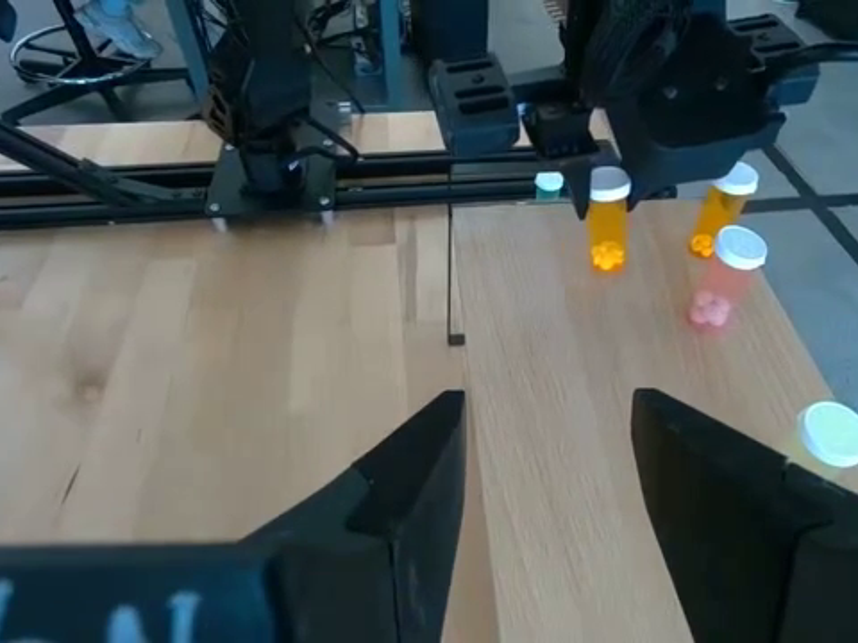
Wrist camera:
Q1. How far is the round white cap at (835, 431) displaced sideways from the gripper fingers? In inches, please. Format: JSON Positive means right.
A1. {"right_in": 4.6}

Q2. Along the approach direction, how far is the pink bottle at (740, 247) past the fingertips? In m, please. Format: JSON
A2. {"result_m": 0.189}

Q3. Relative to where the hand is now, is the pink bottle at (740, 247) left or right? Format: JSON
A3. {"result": "right"}

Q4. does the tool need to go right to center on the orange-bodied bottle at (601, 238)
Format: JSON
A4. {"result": true}

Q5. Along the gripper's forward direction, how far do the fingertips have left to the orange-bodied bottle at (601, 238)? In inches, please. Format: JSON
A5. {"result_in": 9.9}

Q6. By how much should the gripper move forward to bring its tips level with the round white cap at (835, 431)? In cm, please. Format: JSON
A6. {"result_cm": 9.5}

